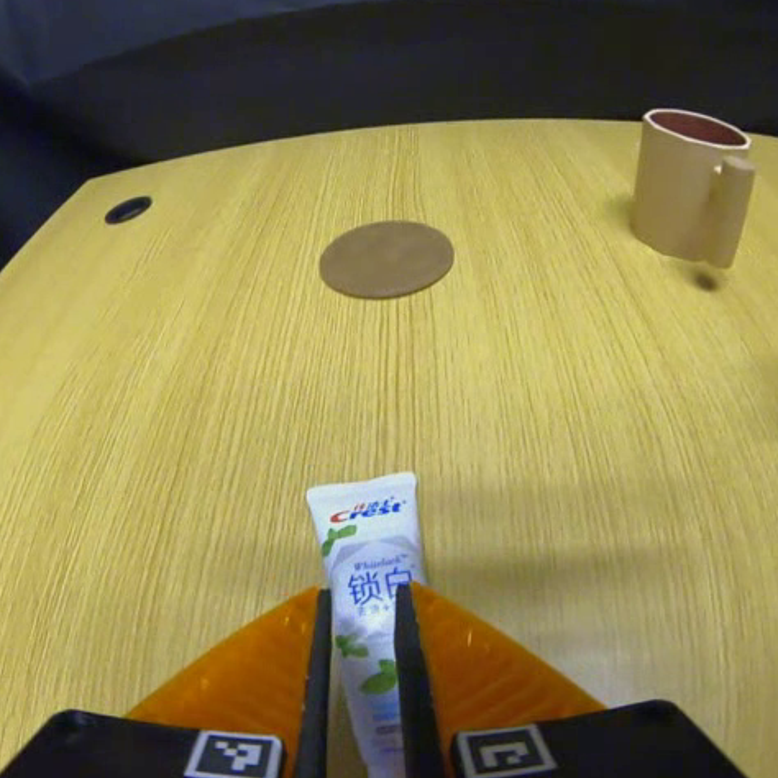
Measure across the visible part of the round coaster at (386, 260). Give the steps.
Actual size ≈ 9.5 cm
Edges: (319, 260), (453, 260)
Size in pixels = 453 − 319 = 134 px
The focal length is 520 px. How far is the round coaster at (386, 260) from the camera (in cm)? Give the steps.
Distance from the camera = focal length × actual size ÷ size in pixels = 520 × 9.5 ÷ 134 = 36.9 cm
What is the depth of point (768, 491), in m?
0.195
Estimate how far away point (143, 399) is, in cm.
29.8
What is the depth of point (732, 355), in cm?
25.4
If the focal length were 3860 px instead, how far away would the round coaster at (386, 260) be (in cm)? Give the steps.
Distance from the camera = focal length × actual size ÷ size in pixels = 3860 × 9.5 ÷ 134 = 273.7 cm
